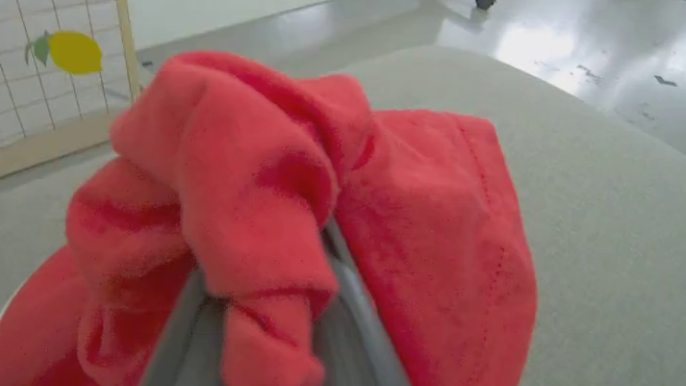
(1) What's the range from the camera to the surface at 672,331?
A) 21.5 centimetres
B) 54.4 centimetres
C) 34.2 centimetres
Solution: C)
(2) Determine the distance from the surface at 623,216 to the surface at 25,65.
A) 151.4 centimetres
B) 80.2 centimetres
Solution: B)
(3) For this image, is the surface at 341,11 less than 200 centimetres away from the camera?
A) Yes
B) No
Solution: A)
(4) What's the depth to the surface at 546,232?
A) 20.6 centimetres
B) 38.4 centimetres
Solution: B)
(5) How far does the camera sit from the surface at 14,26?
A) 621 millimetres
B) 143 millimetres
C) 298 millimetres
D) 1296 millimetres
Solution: A)
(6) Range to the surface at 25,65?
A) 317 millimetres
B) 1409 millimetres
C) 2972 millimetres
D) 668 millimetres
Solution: D)
